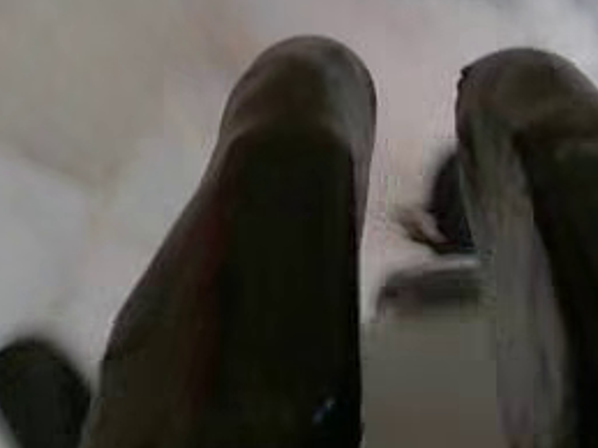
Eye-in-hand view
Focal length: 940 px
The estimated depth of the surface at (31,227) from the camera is 68.7 cm.
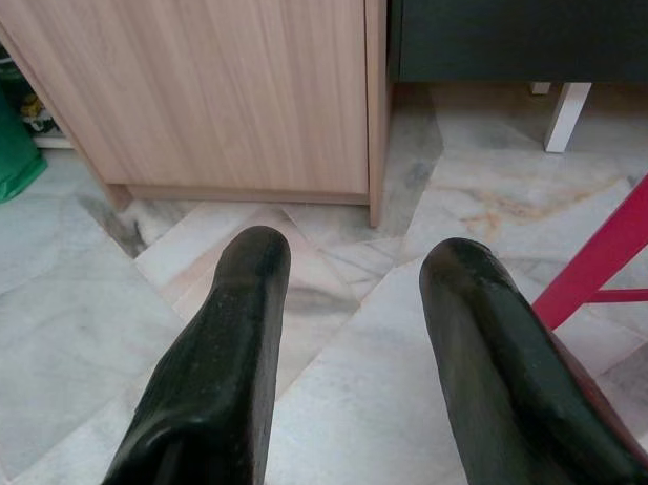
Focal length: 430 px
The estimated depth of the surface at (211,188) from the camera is 85.2 cm.
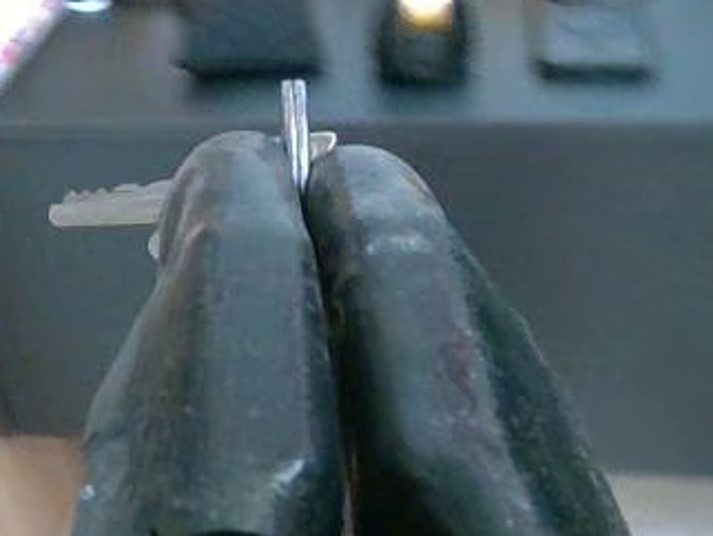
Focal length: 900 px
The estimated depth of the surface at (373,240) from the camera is 7.1 cm.
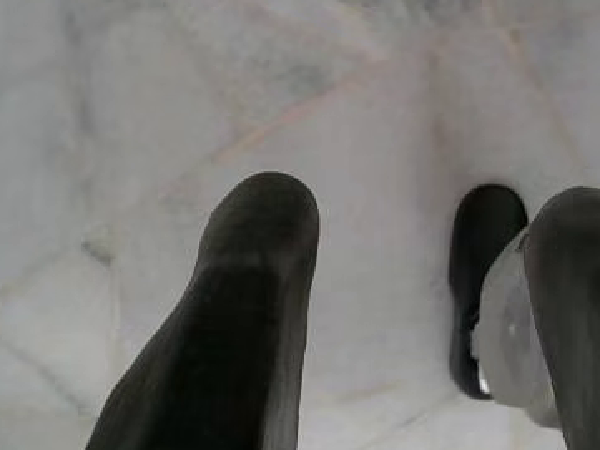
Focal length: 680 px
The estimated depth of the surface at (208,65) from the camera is 64.0 cm.
